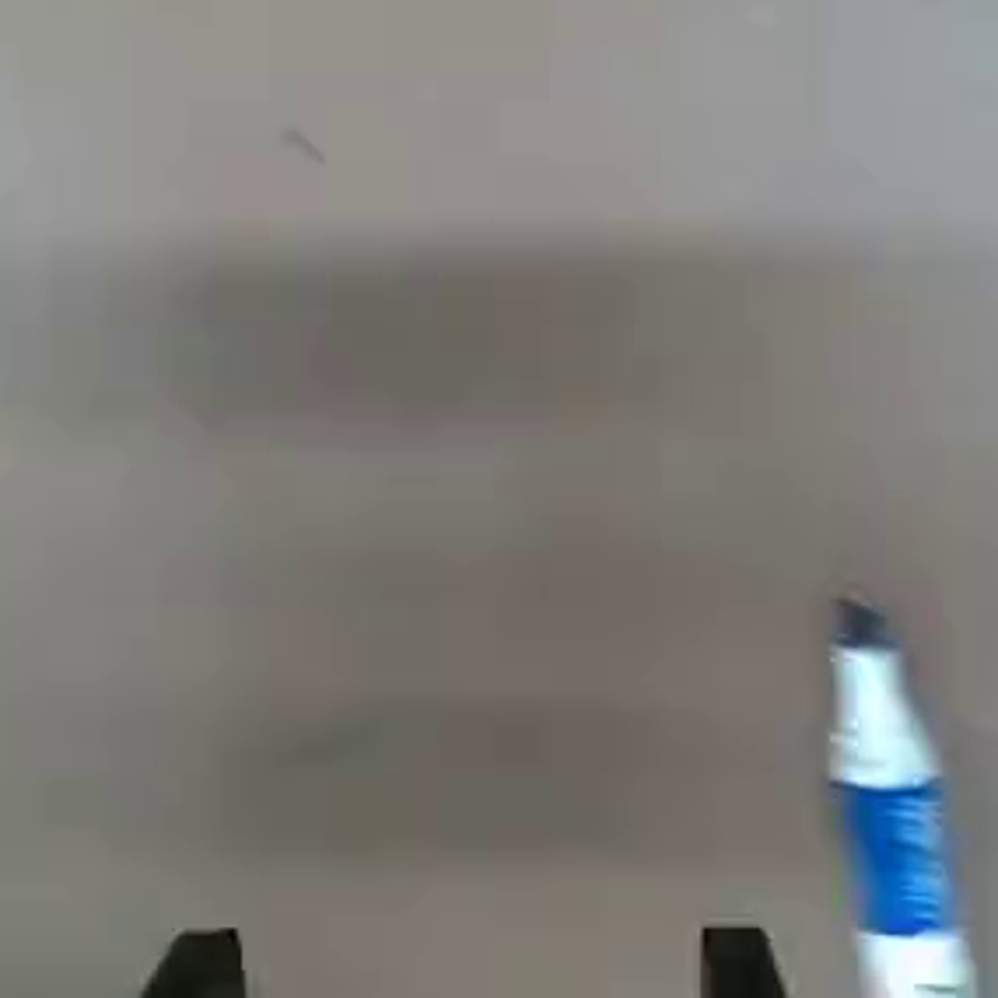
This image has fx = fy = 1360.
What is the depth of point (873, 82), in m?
0.222
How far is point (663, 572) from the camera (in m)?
0.244
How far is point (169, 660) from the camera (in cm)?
26.4
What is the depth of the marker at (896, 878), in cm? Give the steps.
Real size ≈ 1.9 cm
Opposite edges: (852, 885), (955, 869)
Size in pixels = √((955 − 852)² + (885 − 869)²) = 104 px
Distance from the camera = focal length × real size ÷ size in pixels = 1360 × 1.9 ÷ 104 = 24.8 cm
